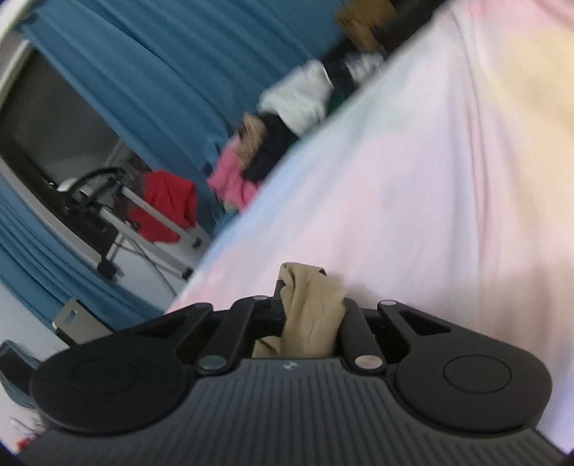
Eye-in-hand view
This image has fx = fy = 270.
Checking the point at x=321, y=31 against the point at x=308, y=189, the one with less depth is the point at x=308, y=189.
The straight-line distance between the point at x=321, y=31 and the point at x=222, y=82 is 59.8 centimeters.
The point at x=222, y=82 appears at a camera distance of 115.4 centimeters.
